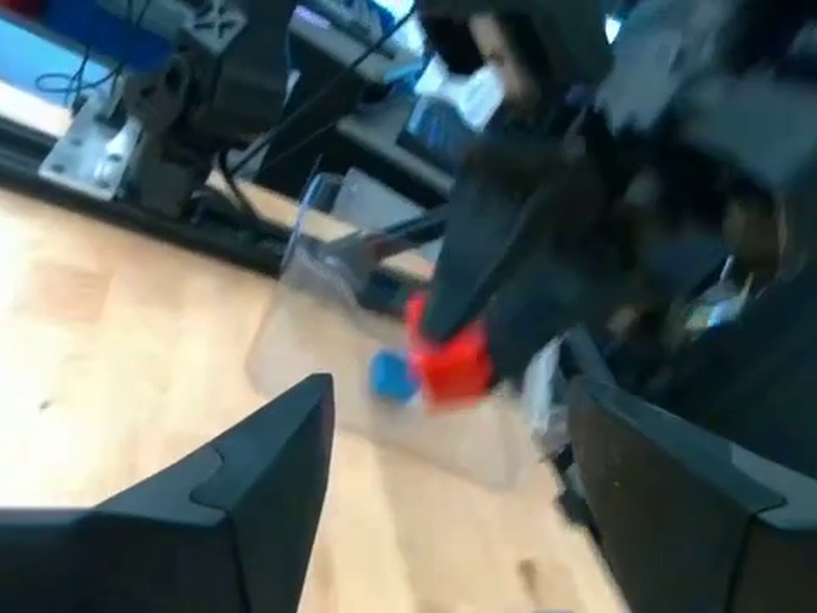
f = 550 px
Side of the small blue block at (392,383) with respect to the end effector: left or right?
[A] right
[B] left
Answer: [B]
Compute the depth of the small blue block at (392,383) in camera coordinates.
[A] 44 cm
[B] 86 cm
Answer: [A]
